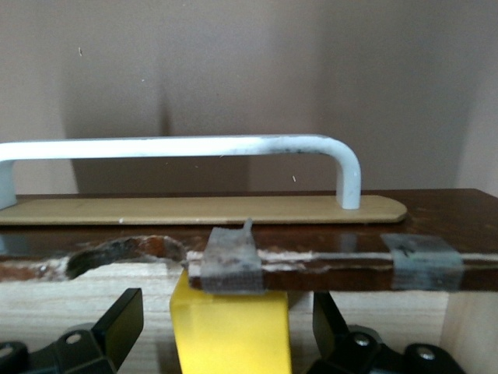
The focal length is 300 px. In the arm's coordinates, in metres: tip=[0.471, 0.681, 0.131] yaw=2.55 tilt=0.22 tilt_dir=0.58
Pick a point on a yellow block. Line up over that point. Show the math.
Yellow block: pixel (231, 336)
Spot straight below the gripper: (231, 297)
Offset right in the picture ≈ 0.005 m
Offset up in the picture ≈ 0.005 m (as if seen from straight overhead; perspective puts the point's pixel below the landing spot)
Picture right, in the arm's axes = (cos(yaw), sin(yaw)) = (cos(2.55), sin(2.55)) = (-0.830, 0.558)
Picture up, in the arm's axes = (-sin(yaw), cos(yaw)) = (-0.558, -0.830)
Move = offset right · picture right + offset up · picture up = 0.005 · (-0.830, 0.558) + 0.005 · (-0.558, -0.830) = (-0.007, -0.001) m
Target = tip + move = (0.471, 0.681) + (-0.007, -0.001) = (0.464, 0.680) m
Distance to move = √((-0.007)² + (-0.001)²) = 0.007 m
Already lined up (within 0.02 m)? 0.007 < 0.02, so yes
